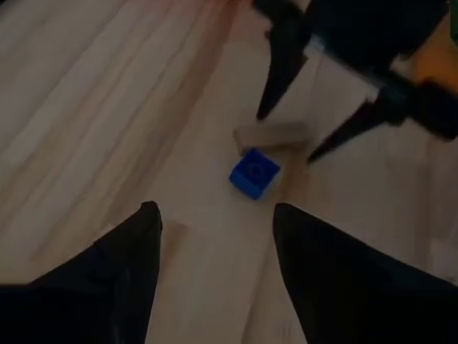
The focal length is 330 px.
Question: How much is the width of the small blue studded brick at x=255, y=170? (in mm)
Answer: about 32 mm

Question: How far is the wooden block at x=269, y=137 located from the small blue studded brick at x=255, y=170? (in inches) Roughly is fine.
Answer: about 2 in

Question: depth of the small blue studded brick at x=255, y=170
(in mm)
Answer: about 294 mm

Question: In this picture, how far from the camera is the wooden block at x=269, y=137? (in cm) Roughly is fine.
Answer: about 33 cm

